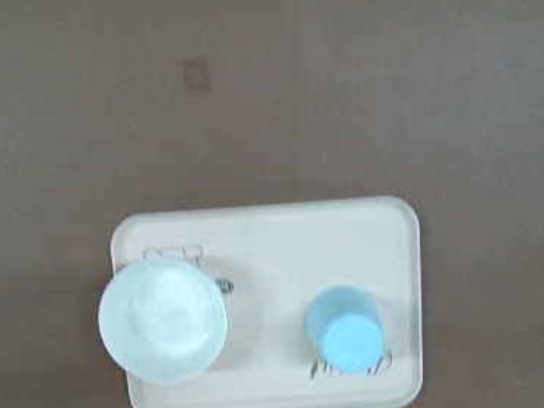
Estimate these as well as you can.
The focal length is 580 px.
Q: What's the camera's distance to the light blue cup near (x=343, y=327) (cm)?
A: It's 49.9 cm away.
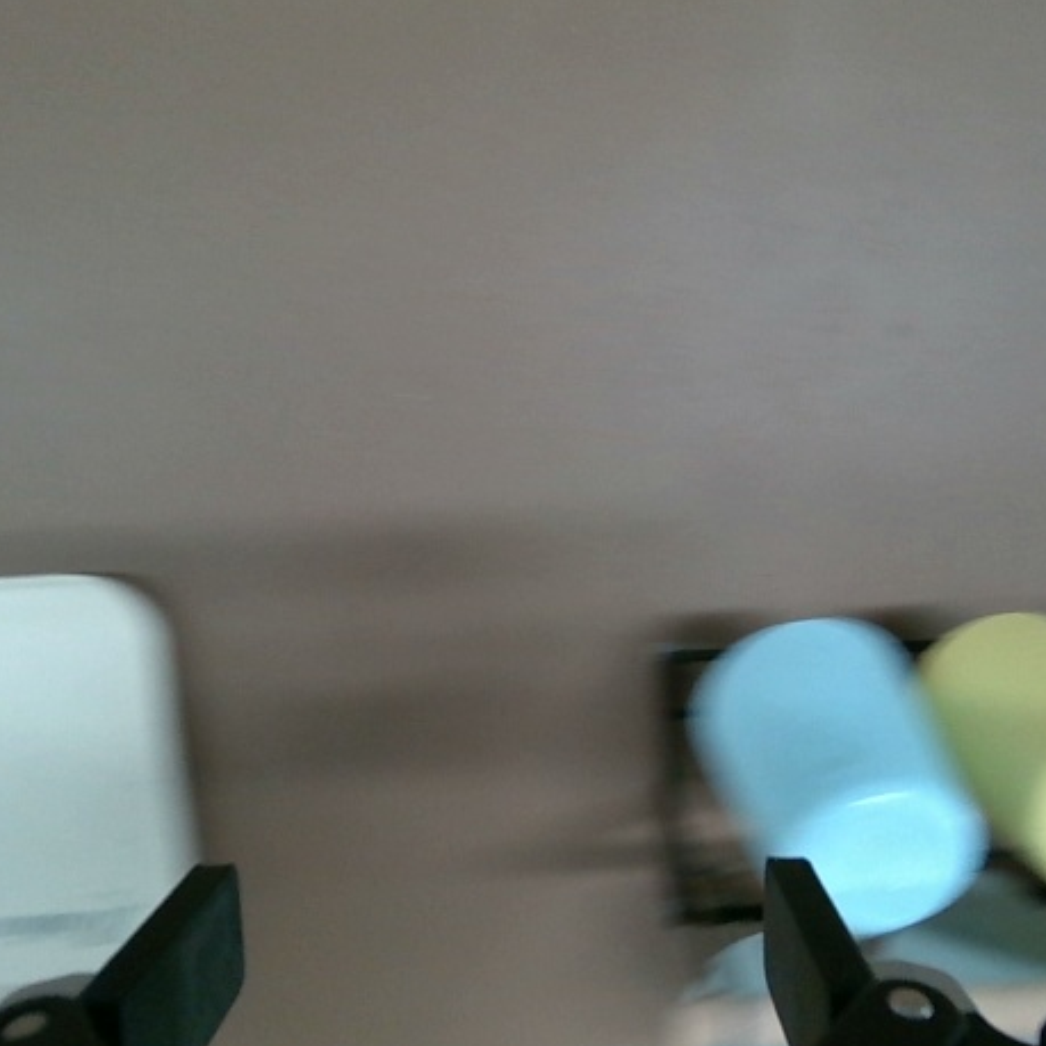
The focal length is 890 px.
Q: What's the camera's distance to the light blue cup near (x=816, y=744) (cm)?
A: It's 26.5 cm away.
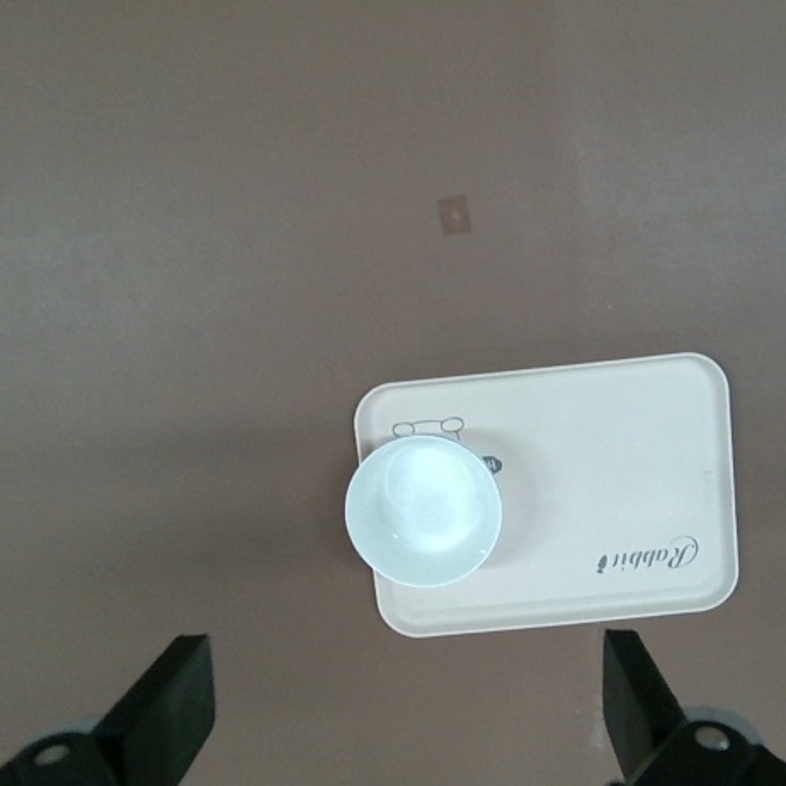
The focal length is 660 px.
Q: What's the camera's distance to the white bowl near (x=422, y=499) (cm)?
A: It's 53.8 cm away.
